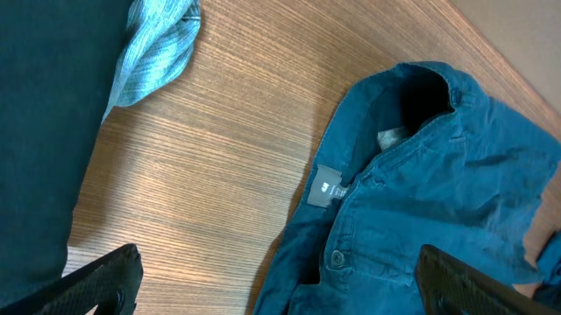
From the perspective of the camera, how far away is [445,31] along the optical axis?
0.334 m

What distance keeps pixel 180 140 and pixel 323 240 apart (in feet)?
0.578

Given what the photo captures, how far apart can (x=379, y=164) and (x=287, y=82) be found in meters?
0.125

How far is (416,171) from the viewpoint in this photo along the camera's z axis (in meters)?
0.322

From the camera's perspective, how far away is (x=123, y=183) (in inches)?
8.75

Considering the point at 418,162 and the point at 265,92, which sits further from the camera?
the point at 418,162

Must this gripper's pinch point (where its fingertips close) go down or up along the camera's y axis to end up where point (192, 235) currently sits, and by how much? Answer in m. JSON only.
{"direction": "down", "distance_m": 0.036}

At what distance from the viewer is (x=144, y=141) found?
0.732ft

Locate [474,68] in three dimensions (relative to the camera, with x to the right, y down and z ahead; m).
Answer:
(0.253, -0.117, 0.368)

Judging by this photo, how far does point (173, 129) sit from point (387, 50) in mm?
234

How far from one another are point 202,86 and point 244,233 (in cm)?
14.1

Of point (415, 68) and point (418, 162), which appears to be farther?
point (418, 162)

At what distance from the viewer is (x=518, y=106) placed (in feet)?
1.398

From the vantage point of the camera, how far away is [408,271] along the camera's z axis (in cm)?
35.5

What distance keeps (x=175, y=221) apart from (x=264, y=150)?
10.0 cm

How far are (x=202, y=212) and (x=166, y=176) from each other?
4.6cm

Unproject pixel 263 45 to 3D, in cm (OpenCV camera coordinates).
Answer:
(-1.6, -9.8, 24.8)

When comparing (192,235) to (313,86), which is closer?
(192,235)

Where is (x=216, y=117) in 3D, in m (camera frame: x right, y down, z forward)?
(-0.056, -0.035, 0.243)

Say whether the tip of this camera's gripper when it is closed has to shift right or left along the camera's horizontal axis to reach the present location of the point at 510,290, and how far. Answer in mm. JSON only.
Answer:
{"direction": "right", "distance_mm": 53}

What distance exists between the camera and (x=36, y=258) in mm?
156

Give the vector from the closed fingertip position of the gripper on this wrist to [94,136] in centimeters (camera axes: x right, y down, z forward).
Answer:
(-10.8, -4.6, 6.9)

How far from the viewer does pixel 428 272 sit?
0.289 ft

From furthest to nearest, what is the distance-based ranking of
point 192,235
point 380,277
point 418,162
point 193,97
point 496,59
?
point 496,59, point 380,277, point 418,162, point 192,235, point 193,97

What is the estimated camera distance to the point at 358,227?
1.020 feet

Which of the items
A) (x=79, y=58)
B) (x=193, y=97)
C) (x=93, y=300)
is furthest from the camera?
(x=193, y=97)

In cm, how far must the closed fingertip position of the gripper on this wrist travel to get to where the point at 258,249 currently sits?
19.9
